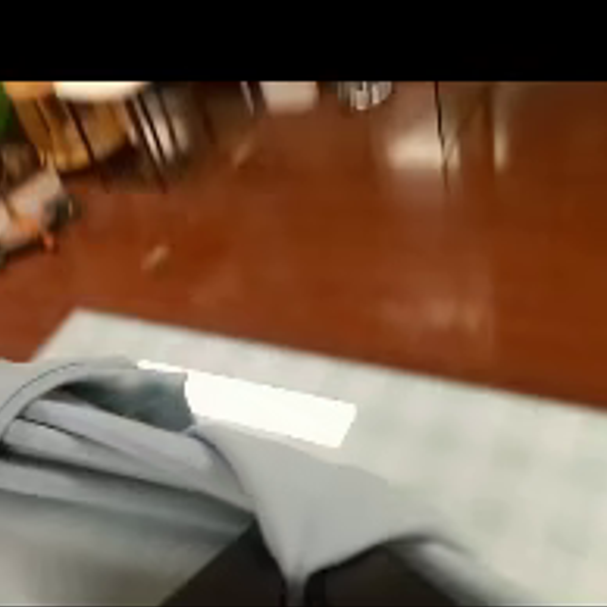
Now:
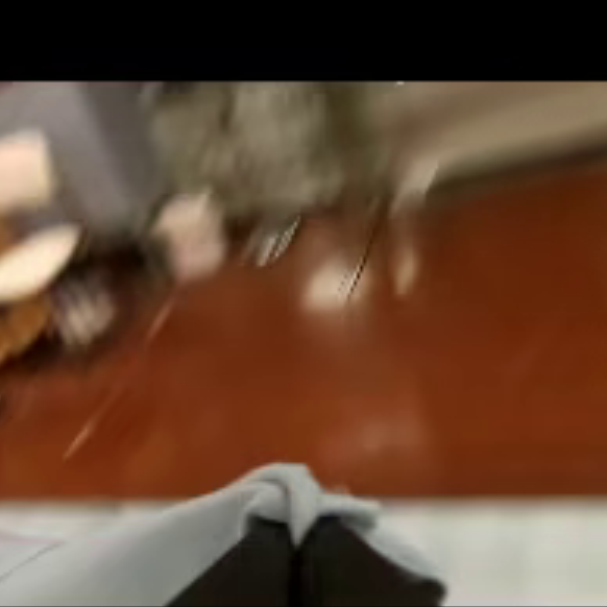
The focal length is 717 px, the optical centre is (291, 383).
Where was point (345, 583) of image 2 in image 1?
on the gripper
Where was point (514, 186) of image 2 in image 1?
out of view
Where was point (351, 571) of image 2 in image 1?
on the gripper
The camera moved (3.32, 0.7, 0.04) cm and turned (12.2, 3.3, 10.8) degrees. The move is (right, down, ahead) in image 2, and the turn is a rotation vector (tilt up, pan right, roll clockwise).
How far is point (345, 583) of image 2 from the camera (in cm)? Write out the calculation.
In image 1: it moves with the camera, so can't triangulate
Estimated depth ~ 14.2 cm
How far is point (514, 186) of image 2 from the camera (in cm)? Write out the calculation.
In image 1: out of view, so can't triangulate
Estimated depth ~ 129.8 cm
